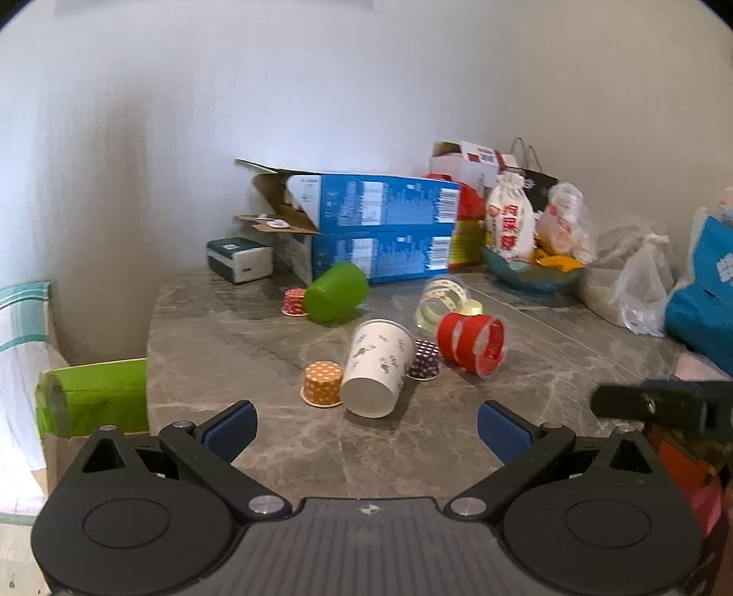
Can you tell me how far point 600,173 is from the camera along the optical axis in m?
0.805

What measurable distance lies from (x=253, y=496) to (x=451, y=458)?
0.829 ft

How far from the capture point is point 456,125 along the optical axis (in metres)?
0.911

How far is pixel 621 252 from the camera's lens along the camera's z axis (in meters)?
0.613

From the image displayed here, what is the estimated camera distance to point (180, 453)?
7.6 cm

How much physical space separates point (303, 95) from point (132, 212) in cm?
46.8

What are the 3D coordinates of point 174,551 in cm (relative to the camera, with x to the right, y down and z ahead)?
(-3.2, 3.9, 4.1)

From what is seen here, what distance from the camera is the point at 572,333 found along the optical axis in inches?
20.10

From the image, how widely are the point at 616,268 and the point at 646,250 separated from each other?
0.099 metres

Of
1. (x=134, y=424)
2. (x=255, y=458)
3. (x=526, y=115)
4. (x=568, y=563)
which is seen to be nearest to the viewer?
(x=568, y=563)

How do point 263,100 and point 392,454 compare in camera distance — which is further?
point 263,100

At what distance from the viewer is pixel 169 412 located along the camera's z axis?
0.302 m

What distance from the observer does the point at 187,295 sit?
22.61 inches

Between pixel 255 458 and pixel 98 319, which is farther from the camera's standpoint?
pixel 98 319

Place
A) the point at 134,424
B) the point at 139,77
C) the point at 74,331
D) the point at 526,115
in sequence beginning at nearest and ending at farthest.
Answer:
the point at 134,424 → the point at 139,77 → the point at 74,331 → the point at 526,115

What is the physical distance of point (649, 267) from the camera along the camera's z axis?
543mm

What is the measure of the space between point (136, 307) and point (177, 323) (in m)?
0.305

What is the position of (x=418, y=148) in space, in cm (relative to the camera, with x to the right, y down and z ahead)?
(14.8, -50.1, 88.1)

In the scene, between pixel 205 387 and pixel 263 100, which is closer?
pixel 205 387

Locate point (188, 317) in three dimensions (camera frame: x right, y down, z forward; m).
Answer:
(-0.284, -0.009, 0.494)

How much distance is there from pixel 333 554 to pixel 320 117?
85.7cm

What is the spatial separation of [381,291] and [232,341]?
0.974 feet

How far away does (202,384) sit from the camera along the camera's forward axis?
349 millimetres
